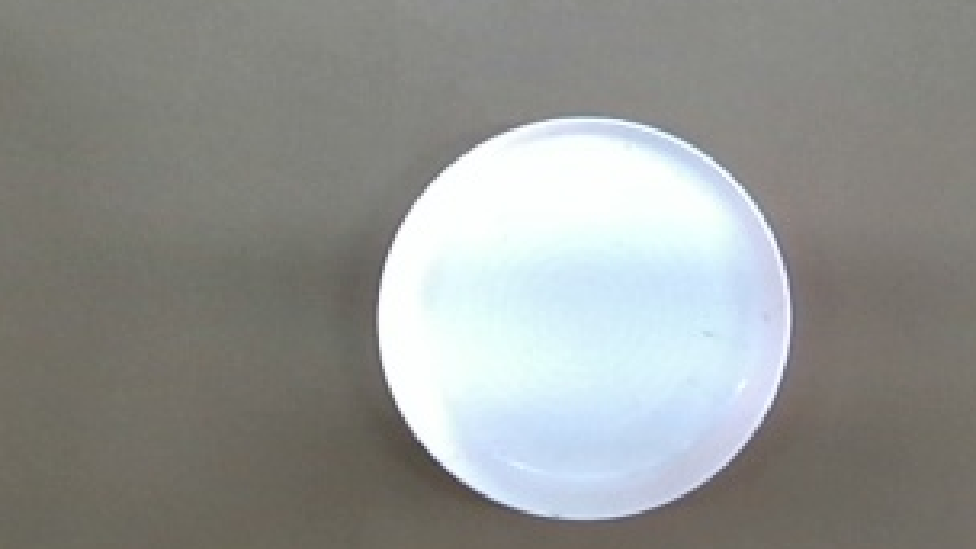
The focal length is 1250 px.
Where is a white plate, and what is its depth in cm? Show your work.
Position in the image: (582, 284)
Edge pixels: (380, 319), (788, 319)
Size in the image = 788 - 380 = 408 px
Actual size: about 18.5 cm
Depth = focal length * actual size / size in the image = 1250 * 18.5 / 408 = 56.7 cm
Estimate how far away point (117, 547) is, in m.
0.592
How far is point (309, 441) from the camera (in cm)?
58.4
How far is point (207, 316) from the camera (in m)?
0.575
